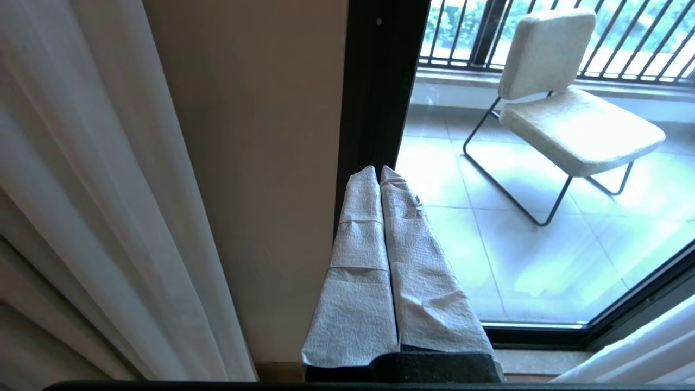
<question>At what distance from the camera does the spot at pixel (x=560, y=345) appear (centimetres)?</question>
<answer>133.0 cm.</answer>
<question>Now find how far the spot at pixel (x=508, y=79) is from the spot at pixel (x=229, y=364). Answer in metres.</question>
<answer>1.641 m.</answer>
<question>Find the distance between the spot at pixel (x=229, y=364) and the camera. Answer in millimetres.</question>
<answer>726 mm.</answer>
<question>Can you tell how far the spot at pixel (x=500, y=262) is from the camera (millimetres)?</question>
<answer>1457 mm.</answer>
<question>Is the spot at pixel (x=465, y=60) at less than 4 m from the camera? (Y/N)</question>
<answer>Y.</answer>
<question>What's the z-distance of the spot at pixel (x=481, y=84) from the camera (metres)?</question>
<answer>2.076 m.</answer>
